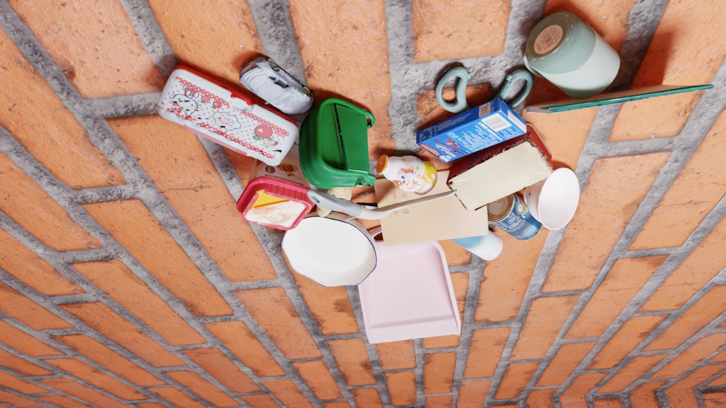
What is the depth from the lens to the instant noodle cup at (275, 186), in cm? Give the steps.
Edges: (293, 144), (293, 228)
Real size across the view: about 14.3 cm
Apparent size = 228 - 144 = 84 px
Focal length: about 520 px
Distance = focal length * real size / apparent size = 520 * 14.3 / 84 = 88.5 cm
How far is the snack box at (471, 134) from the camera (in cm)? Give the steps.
Edges: (423, 148), (515, 112)
Real size across the view: about 16.2 cm
Apparent size = sqrt((515 - 423)^2 + (148 - 112)^2) = 99 px
Distance = focal length * real size / apparent size = 520 * 16.2 / 99 = 85.1 cm
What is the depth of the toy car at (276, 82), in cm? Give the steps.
Edges: (247, 63), (307, 111)
Real size across the view: about 11.3 cm
Apparent size = sqrt((307 - 247)^2 + (111 - 63)^2) = 77 px
Distance = focal length * real size / apparent size = 520 * 11.3 / 77 = 76.3 cm
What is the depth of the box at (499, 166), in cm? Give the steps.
Edges: (455, 194), (546, 146)
Real size across the view: about 17.7 cm
Apparent size = sqrt((546 - 455)^2 + (194 - 146)^2) = 103 px
Distance = focal length * real size / apparent size = 520 * 17.7 / 103 = 89.4 cm
